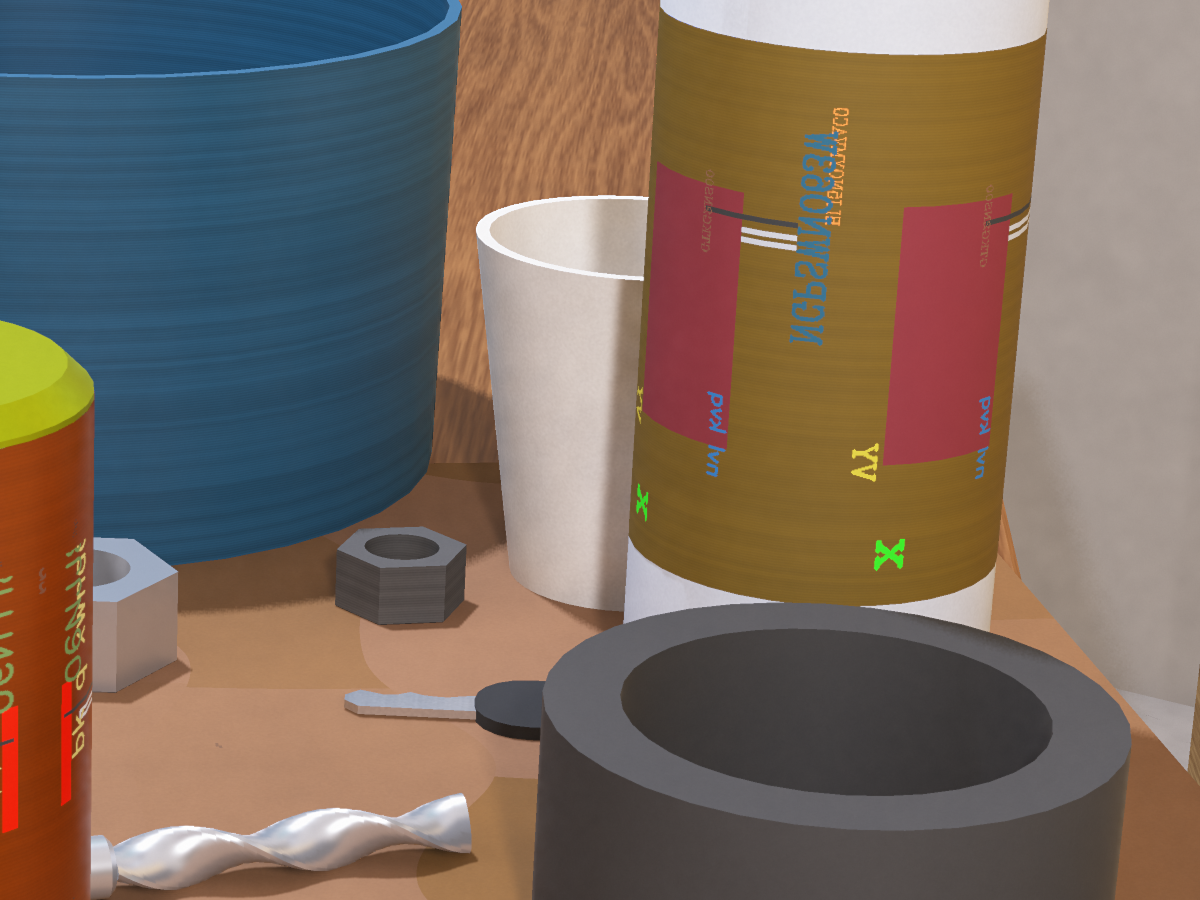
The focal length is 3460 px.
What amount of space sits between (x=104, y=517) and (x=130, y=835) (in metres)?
0.144

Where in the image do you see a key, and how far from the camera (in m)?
(487, 708), 0.717 m

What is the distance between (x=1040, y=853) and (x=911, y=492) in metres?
0.119

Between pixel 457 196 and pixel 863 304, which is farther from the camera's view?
pixel 457 196

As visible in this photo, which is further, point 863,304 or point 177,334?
point 177,334

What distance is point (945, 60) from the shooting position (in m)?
0.648

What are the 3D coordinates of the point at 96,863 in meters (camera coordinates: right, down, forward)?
(-0.091, 0.074, 0.623)

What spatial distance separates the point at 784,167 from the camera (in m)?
0.654

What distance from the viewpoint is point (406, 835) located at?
0.645 meters

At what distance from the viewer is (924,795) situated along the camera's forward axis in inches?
22.60

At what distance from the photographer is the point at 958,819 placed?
56.5 centimetres

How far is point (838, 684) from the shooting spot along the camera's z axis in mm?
648

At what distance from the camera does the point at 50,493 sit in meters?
0.514

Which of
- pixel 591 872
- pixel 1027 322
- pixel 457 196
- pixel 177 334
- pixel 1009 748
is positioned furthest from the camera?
pixel 1027 322

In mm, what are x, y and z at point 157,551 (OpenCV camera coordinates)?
(-101, 23, 792)

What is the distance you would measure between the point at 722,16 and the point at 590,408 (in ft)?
0.435

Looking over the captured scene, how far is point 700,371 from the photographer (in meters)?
0.676

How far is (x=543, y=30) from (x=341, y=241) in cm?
62.9
